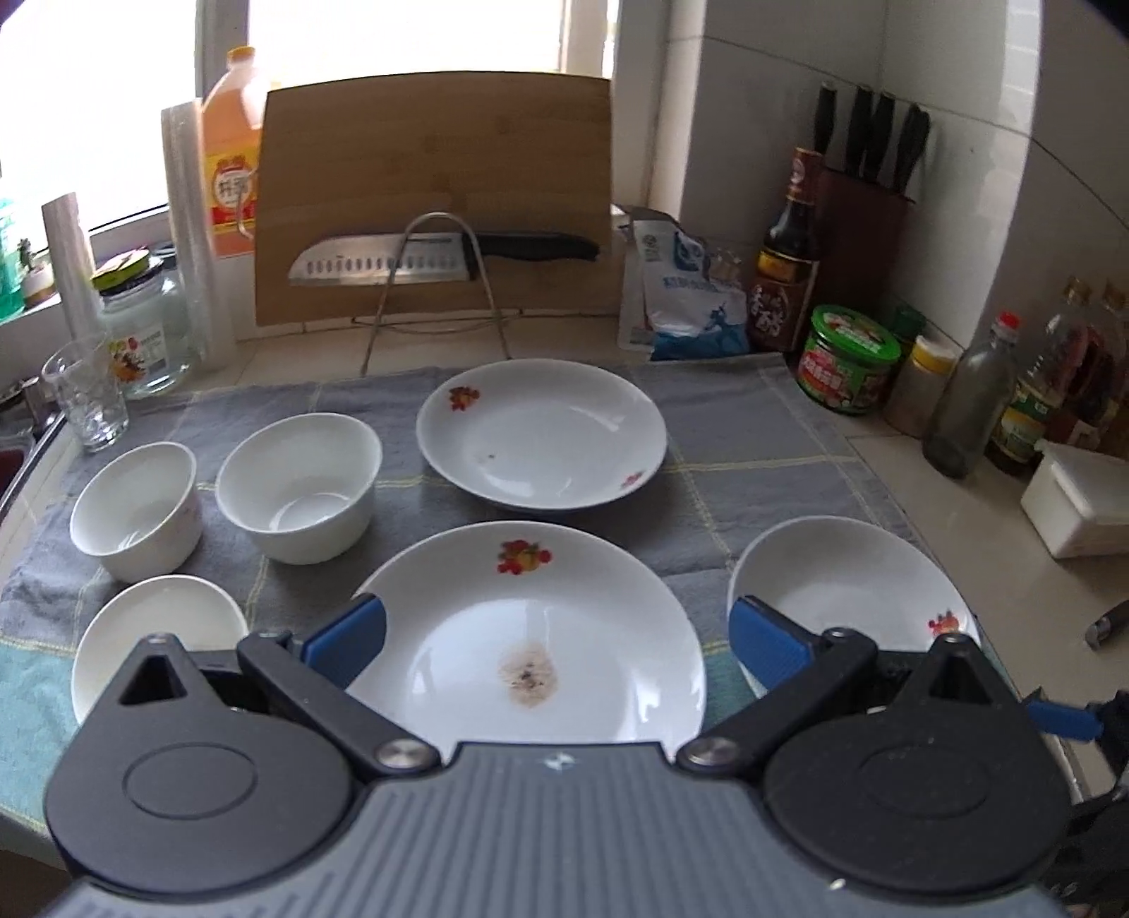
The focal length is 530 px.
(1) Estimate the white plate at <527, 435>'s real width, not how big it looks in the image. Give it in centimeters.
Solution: about 18.2 centimetres
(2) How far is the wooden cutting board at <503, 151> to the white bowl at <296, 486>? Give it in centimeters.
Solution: about 35.9 centimetres
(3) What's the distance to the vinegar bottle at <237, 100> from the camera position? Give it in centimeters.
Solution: about 37.5 centimetres
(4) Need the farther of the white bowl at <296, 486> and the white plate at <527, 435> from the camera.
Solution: the white plate
